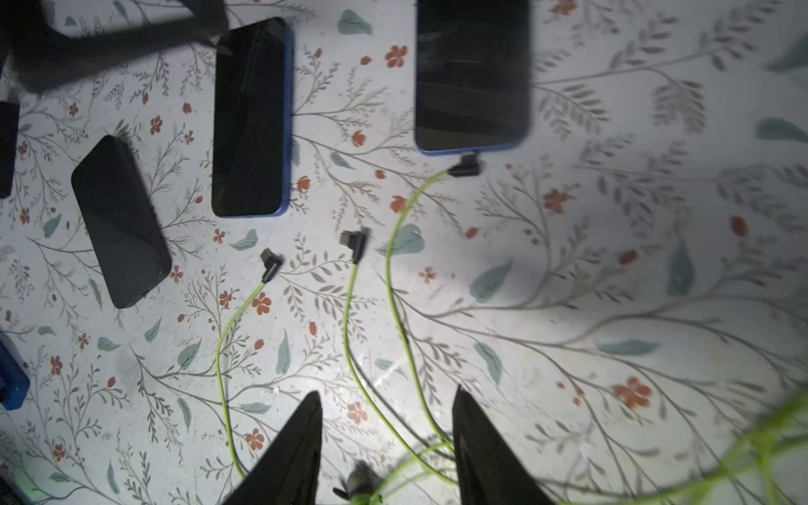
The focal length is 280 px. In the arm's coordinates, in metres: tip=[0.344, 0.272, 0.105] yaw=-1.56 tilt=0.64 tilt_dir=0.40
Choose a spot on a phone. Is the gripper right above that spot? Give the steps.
Phone: pixel (472, 51)
Going straight down, the gripper lands at: (432, 350)
Gap right in the picture ≈ 0.029 m
Gap up in the picture ≈ 0.178 m
Picture right, in the arm's axes = (cos(yaw), sin(yaw)) = (cos(-1.56), sin(-1.56)) = (0.011, -1.000)
Picture up, in the arm's axes = (-sin(yaw), cos(yaw)) = (1.000, 0.011)
Move = gap right · picture right + gap up · picture up = 0.029 · (0.011, -1.000) + 0.178 · (1.000, 0.011) = (0.178, -0.027) m
Goal = tip + move = (0.344, 0.272) + (0.178, -0.027) = (0.522, 0.245) m
Length of the move = √(0.178² + (-0.027)²) = 0.180 m
Lined up (within 0.02 m)? 0.180 ≥ 0.02, so no
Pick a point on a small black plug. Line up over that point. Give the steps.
Small black plug: pixel (354, 239)
Going straight down, the gripper lands at: (432, 350)
Gap right in the picture ≈ -0.052 m
Gap up in the picture ≈ 0.069 m
Picture right, in the arm's axes = (cos(yaw), sin(yaw)) = (cos(-1.56), sin(-1.56)) = (0.011, -1.000)
Picture up, in the arm's axes = (-sin(yaw), cos(yaw)) = (1.000, 0.011)
Move = gap right · picture right + gap up · picture up = -0.052 · (0.011, -1.000) + 0.069 · (1.000, 0.011) = (0.068, 0.053) m
Goal = tip + move = (0.344, 0.272) + (0.068, 0.053) = (0.412, 0.325) m
Length of the move = √(0.068² + 0.053²) = 0.086 m
Lined up to begin with (within 0.02 m)? 0.086 ≥ 0.02, so no
